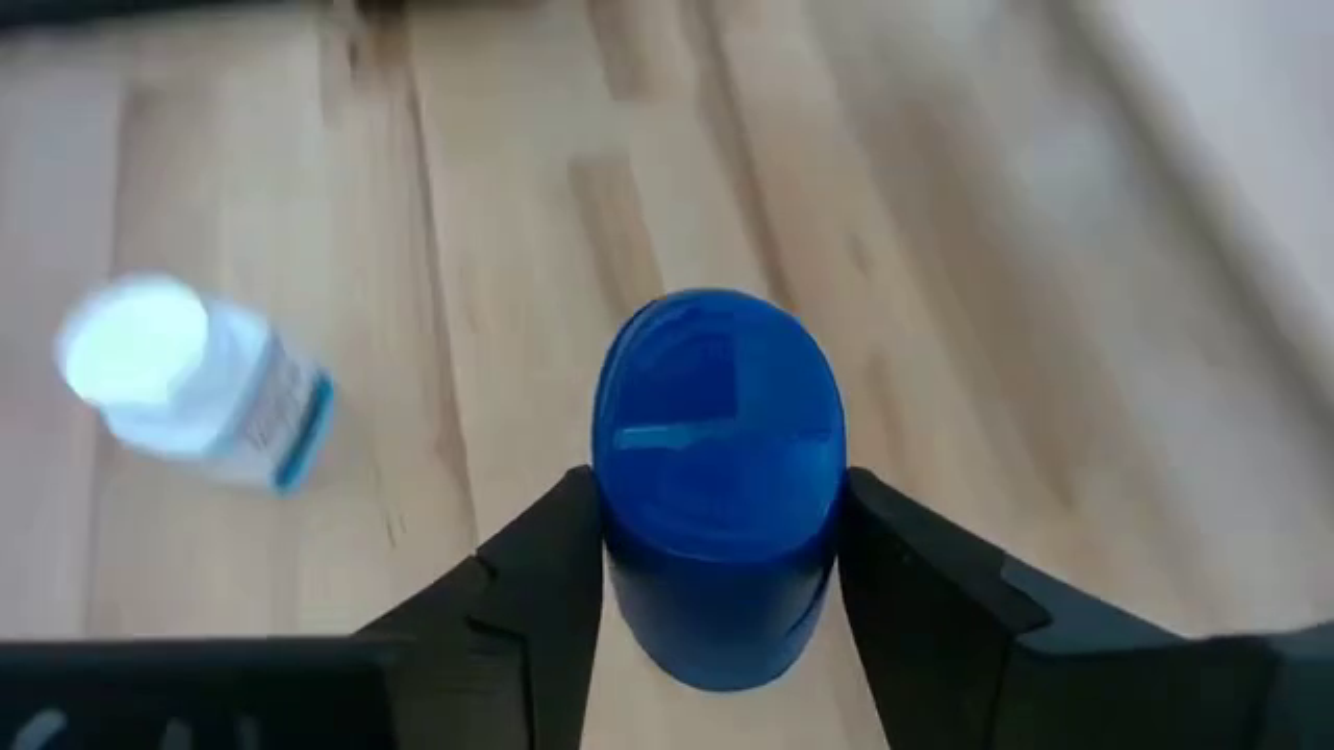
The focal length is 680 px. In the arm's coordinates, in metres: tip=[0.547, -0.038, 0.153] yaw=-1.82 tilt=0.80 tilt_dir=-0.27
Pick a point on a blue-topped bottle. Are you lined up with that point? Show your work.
Blue-topped bottle: at (718, 490)
Where the gripper would land if lowered vertically: (730, 494)
Error right in the image ≈ -0.004 m
Error up in the image ≈ -0.005 m
Image right, in the arm's axes = (cos(yaw), sin(yaw)) = (cos(-1.82), sin(-1.82)) = (-0.247, -0.969)
Image up, in the arm's axes = (-sin(yaw), cos(yaw)) = (0.969, -0.247)
Move = error right × image right + error up × image up = -0.004 × (-0.247, -0.969) + (-0.005) × (0.969, -0.247) = (-0.004, 0.005) m
New position = tip + move = (0.547, -0.038) + (-0.004, 0.005) = (0.543, -0.033) m
Length of the move = √((-0.004)² + 0.005²) = 0.006 m
Lined up (within 0.02 m)? 0.006 < 0.02, so yes
